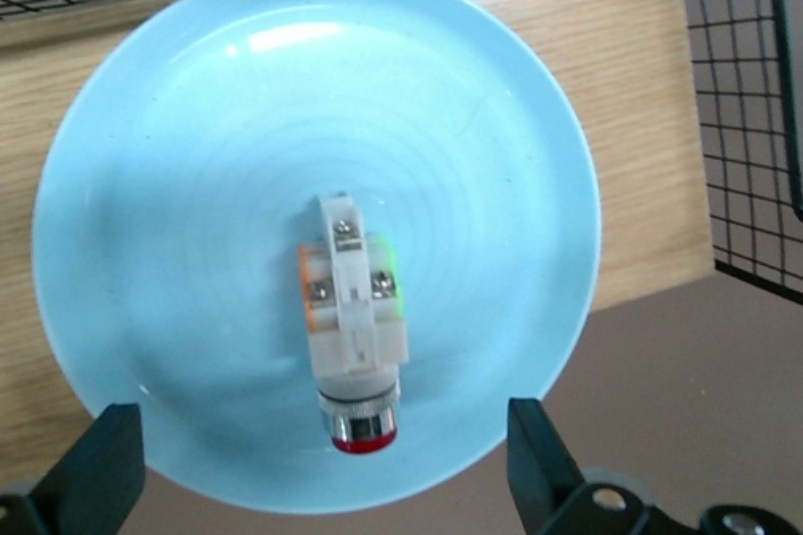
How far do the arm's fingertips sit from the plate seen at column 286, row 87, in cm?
Close to 10.5 cm.
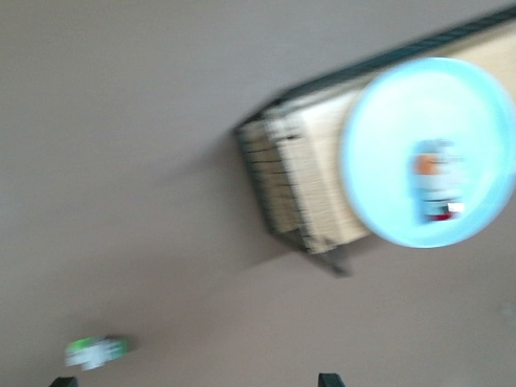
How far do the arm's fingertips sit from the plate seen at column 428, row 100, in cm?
Close to 37.5 cm.
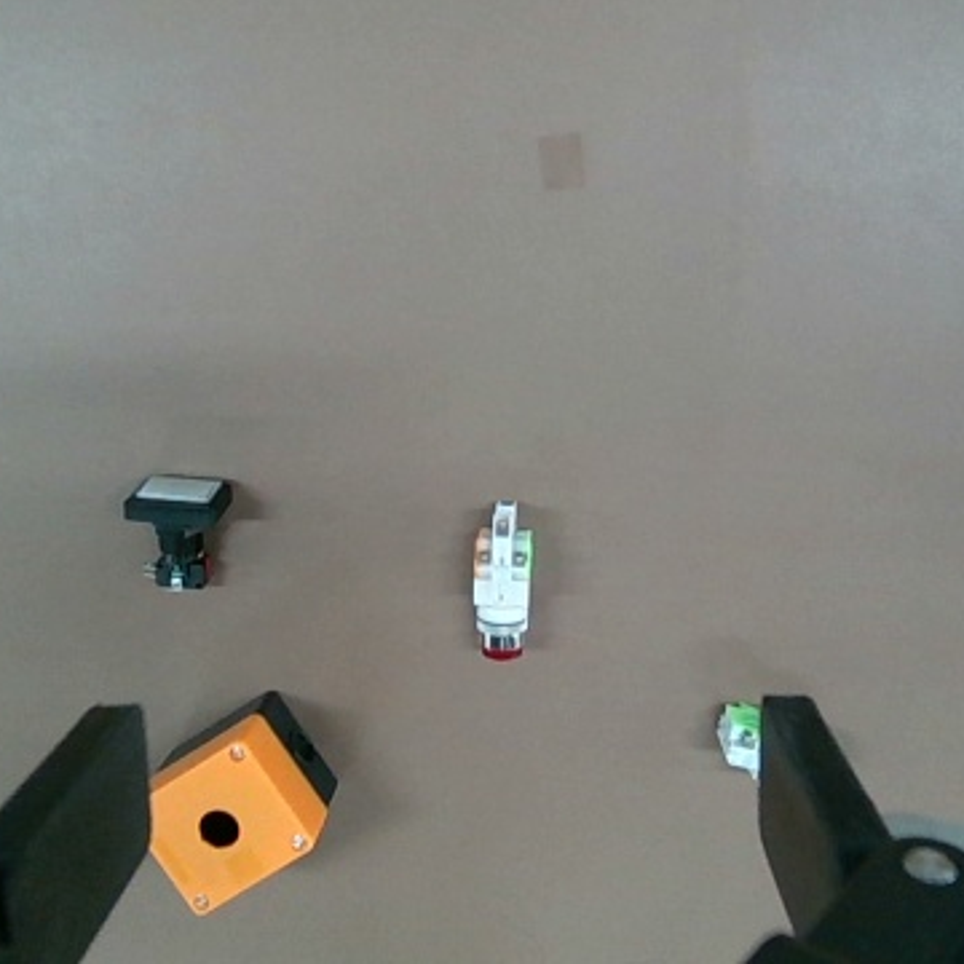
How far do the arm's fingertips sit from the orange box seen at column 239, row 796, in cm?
Close to 43.7 cm.
